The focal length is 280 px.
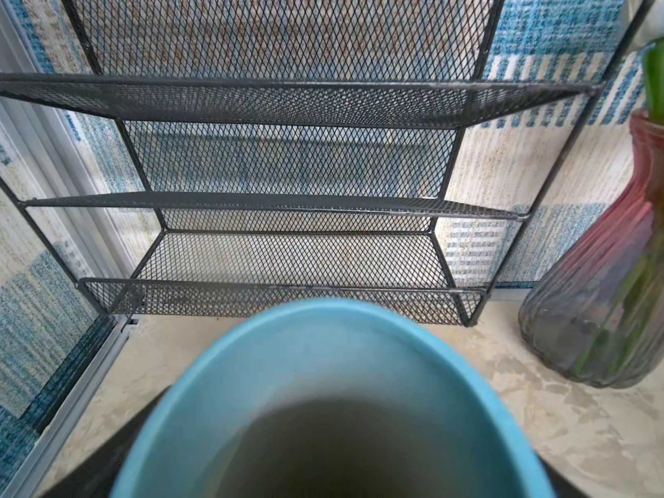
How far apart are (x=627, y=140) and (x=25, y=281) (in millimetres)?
636

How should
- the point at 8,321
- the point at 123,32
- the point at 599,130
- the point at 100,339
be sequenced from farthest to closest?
the point at 100,339 > the point at 599,130 > the point at 8,321 > the point at 123,32

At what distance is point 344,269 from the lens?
1.212 ft

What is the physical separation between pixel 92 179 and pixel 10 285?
0.402 ft

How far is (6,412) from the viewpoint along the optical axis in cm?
24.8

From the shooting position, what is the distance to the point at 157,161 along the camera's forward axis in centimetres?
28.4

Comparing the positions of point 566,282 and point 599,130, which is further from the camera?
point 599,130

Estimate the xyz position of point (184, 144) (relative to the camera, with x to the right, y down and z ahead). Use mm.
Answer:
(-154, -102, 279)

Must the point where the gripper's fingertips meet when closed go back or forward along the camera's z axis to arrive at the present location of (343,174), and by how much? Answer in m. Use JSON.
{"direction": "forward", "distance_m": 0.216}

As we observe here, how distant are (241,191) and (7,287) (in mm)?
237

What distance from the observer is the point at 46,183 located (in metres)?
0.274

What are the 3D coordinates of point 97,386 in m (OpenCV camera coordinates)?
(-0.245, 0.134, 0.278)

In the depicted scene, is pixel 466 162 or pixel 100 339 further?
pixel 100 339

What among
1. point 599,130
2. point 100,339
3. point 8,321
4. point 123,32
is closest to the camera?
point 123,32

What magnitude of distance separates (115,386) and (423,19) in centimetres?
43.5

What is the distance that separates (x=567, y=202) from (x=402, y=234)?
20.0 cm

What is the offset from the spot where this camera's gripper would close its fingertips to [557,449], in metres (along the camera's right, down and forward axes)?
(0.192, 0.106, 0.153)

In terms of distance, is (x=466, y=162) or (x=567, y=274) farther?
(x=466, y=162)

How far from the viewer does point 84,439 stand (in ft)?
0.776

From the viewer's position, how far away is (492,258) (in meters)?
0.389

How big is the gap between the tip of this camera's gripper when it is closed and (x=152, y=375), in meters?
0.271

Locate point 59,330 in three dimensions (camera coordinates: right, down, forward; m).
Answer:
(-0.312, 0.088, 0.301)

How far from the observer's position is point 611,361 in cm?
27.3

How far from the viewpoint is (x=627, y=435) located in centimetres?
25.8

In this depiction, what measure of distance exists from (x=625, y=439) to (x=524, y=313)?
4.33 inches

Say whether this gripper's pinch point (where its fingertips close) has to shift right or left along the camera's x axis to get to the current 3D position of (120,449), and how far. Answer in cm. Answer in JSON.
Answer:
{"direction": "left", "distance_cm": 3.7}

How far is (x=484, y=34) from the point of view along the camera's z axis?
9.62 inches
